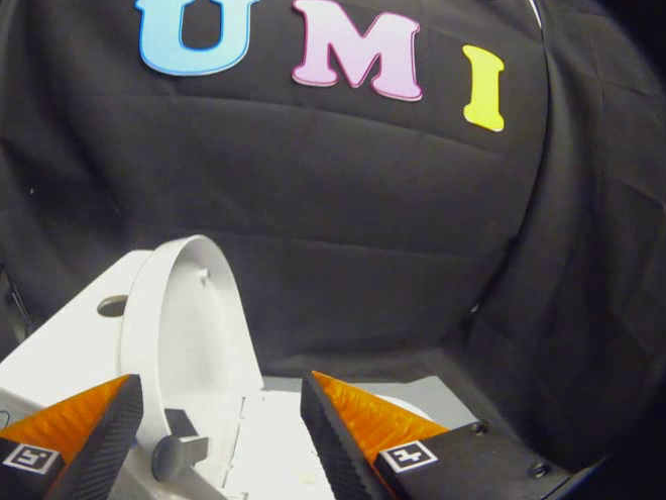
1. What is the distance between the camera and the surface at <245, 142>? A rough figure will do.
about 0.77 metres
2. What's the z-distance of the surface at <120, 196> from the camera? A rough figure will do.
about 0.74 metres
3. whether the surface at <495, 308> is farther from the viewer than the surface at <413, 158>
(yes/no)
yes
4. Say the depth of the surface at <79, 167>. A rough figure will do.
about 0.67 metres
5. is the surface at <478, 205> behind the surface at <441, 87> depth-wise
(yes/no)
yes
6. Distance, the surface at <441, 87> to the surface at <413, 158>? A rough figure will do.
about 0.27 metres
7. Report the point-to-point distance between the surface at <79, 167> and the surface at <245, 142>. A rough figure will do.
about 0.49 metres
